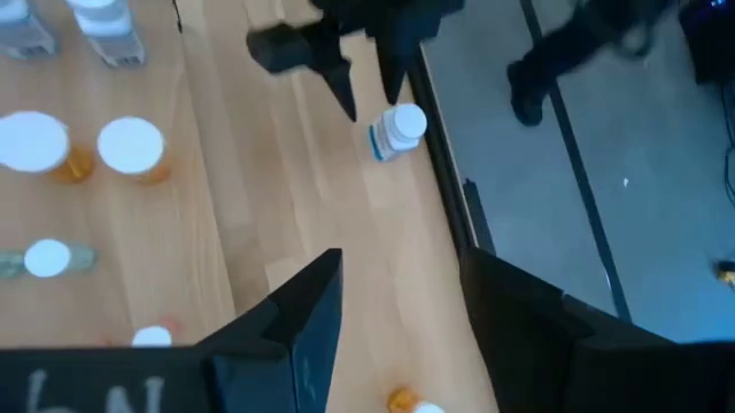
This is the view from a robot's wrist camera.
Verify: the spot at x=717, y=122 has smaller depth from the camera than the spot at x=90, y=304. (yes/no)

no

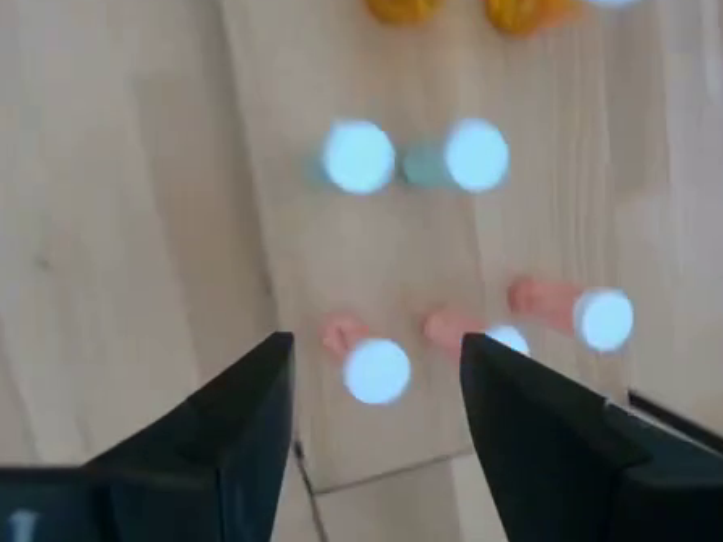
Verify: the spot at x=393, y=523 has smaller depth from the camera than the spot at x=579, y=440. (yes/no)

no

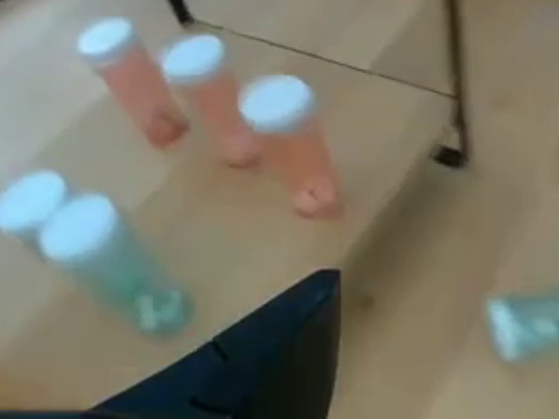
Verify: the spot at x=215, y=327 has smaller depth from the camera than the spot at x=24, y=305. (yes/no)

yes

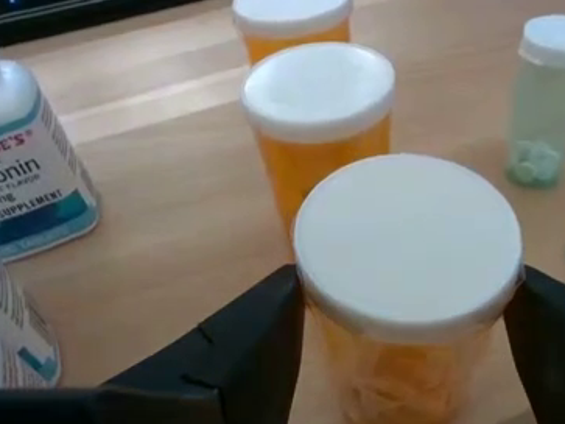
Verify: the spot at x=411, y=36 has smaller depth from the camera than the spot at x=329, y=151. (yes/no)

no

